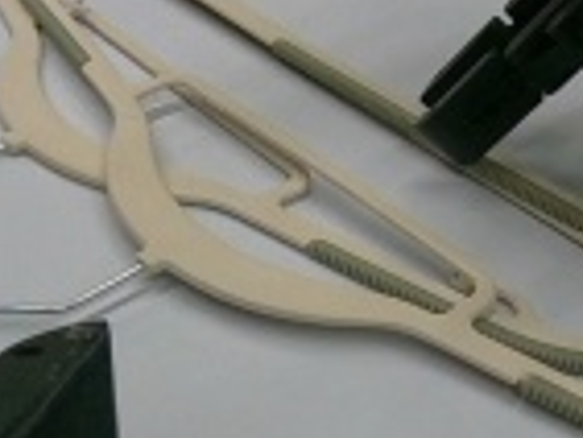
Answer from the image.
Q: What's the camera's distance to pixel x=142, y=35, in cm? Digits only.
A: 39.0
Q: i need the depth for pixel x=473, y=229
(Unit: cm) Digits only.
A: 30.3
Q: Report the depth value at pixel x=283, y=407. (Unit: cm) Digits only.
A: 23.5
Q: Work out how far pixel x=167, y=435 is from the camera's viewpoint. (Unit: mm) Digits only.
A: 225
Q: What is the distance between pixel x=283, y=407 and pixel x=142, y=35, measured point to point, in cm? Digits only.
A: 20.9
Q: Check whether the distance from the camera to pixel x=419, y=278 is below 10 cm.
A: no
